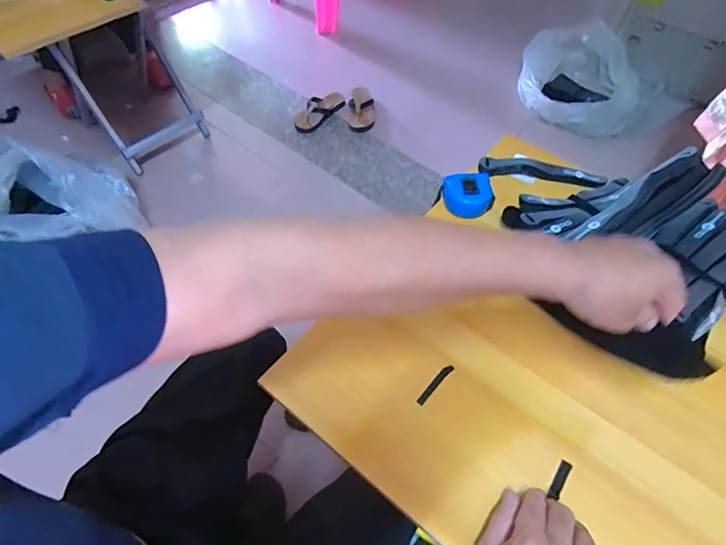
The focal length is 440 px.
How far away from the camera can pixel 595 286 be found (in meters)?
0.32

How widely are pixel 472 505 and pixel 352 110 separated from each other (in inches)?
56.86

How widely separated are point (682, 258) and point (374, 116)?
1264 mm

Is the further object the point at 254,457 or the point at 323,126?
the point at 323,126

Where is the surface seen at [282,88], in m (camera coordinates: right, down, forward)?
(-0.317, -0.726, 1.733)

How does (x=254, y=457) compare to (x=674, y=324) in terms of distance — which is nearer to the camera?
(x=674, y=324)

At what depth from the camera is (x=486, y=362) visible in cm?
52.0

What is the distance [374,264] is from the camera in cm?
28.6

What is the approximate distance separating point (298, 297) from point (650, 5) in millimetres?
1955

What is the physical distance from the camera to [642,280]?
328 millimetres

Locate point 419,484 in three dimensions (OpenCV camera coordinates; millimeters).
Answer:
(58, 218, 454)

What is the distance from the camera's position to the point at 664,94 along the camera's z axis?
1.65m

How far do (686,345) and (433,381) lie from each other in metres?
0.27

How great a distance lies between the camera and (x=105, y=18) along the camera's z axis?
3.316 ft

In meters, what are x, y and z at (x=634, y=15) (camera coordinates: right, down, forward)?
(1.005, -0.951, 1.621)

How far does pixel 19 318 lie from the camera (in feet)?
0.68

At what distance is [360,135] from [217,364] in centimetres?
119.4

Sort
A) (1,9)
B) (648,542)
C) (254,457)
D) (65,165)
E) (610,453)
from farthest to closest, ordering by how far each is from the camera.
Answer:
1. (65,165)
2. (1,9)
3. (254,457)
4. (610,453)
5. (648,542)

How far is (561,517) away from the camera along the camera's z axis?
379mm

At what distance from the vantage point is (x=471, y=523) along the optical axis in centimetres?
42.7

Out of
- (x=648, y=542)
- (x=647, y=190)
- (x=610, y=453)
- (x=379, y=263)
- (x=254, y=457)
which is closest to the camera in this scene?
(x=379, y=263)

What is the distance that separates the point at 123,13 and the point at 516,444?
1.21m

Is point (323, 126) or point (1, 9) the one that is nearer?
point (1, 9)
